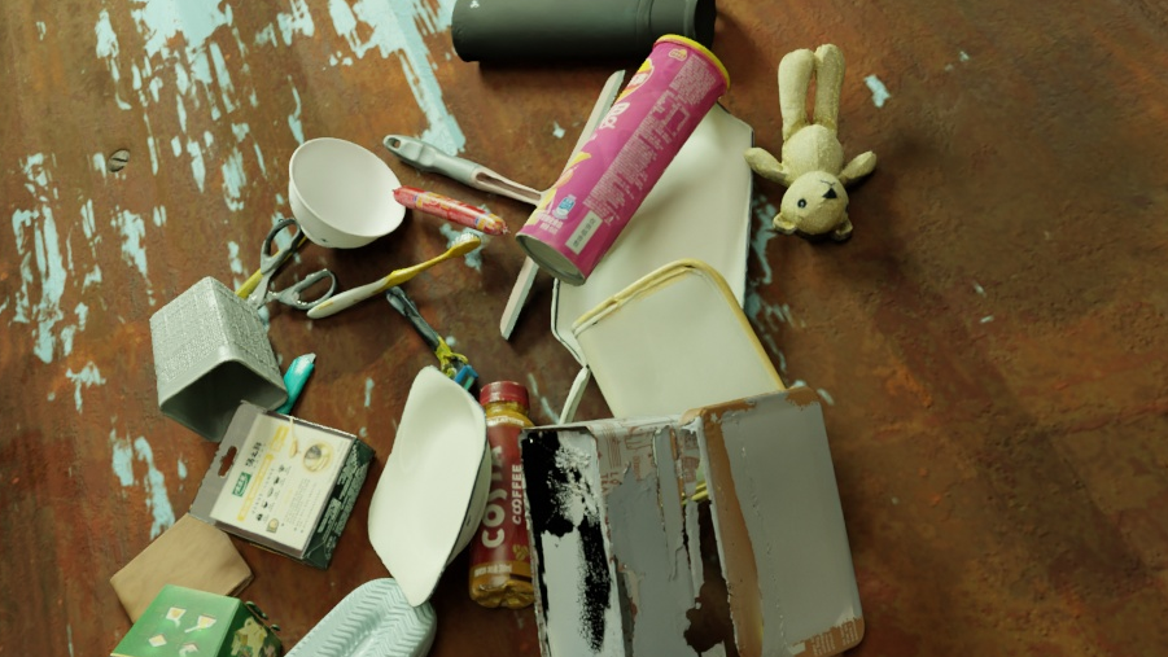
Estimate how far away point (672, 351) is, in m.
0.854
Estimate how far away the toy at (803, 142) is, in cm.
93.9
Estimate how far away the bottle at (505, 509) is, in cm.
93.0
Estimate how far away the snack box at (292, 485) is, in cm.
102.7
